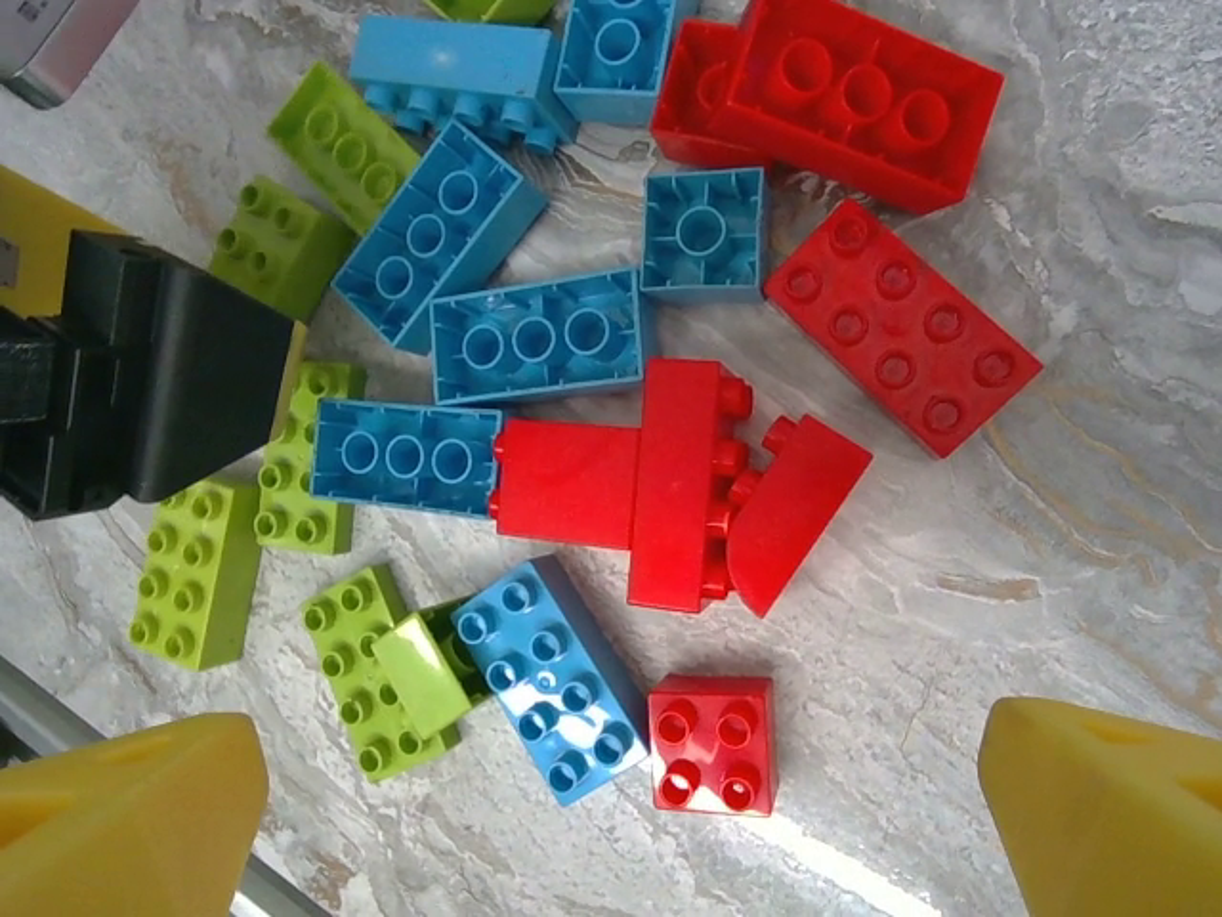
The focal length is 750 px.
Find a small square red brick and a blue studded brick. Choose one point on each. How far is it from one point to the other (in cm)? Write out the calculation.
Small square red brick: at (711, 740), depth: about 19.6 cm
Blue studded brick: at (554, 679), depth: about 21.0 cm
Offset in the image plane: about 4.4 cm
Depth offset = 21.0 - 19.6 = 1.4 cm
Straight-line distance = sqrt(offset in the image plane^2 + depth offset^2) = sqrt(4.4^2 + 1.4^2) = 4.6 cm
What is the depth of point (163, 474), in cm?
17.9
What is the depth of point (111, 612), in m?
0.286
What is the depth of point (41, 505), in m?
0.164
